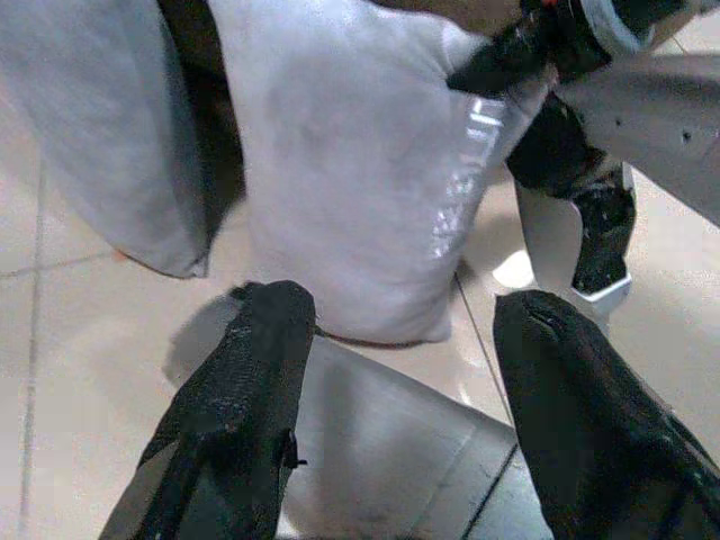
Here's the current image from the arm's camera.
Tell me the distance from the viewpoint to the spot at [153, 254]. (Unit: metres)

Approximately 0.597 metres

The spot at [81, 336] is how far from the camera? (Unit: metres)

Approximately 0.579 metres

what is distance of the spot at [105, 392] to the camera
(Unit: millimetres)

Approximately 546 millimetres

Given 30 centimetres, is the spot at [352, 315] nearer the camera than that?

No

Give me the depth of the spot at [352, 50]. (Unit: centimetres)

Approximately 32.3 centimetres

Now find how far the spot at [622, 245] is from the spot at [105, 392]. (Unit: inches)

Approximately 23.6 inches

